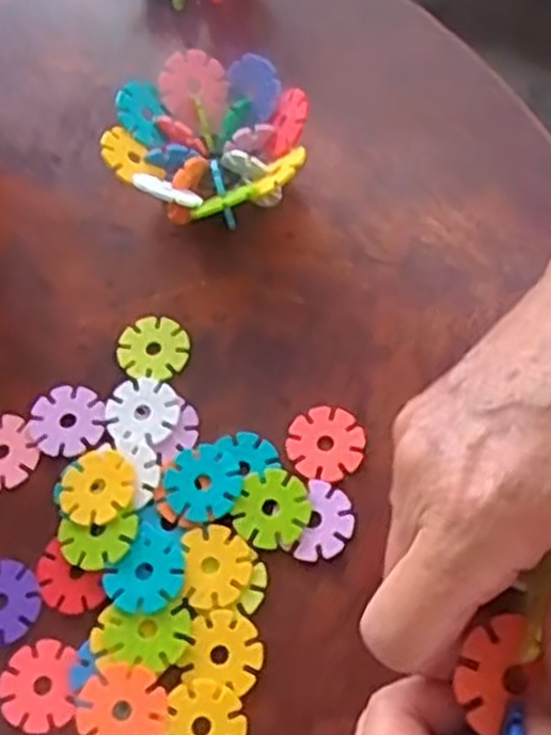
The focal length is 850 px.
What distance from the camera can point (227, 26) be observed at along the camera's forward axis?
46.9cm

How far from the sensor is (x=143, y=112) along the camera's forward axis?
397 mm

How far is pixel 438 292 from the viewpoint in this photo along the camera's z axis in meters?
0.381

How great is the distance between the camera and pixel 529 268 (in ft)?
1.245

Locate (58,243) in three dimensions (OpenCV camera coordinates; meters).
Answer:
(-0.103, -0.059, 0.410)

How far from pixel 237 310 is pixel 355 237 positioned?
66 millimetres

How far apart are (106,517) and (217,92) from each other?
20.5cm

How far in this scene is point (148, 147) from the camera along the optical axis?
0.395 metres

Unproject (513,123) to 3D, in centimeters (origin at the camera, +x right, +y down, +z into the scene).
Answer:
(11.6, -11.9, 41.4)

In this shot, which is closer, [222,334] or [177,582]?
[177,582]

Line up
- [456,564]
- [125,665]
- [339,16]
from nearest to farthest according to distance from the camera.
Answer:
[456,564] < [125,665] < [339,16]

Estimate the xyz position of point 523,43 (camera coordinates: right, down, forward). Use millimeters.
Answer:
(323, -423, 1104)

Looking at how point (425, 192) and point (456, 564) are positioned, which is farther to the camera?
point (425, 192)

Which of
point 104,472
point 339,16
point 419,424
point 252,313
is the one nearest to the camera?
point 419,424

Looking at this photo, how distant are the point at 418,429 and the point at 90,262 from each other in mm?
230

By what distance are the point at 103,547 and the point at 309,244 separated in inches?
6.51

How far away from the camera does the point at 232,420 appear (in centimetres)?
36.3

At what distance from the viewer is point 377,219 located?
1.316ft

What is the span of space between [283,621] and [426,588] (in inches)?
5.36

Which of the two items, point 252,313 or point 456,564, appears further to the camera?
point 252,313

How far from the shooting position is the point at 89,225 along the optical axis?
41.3cm

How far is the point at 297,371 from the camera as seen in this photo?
369 mm
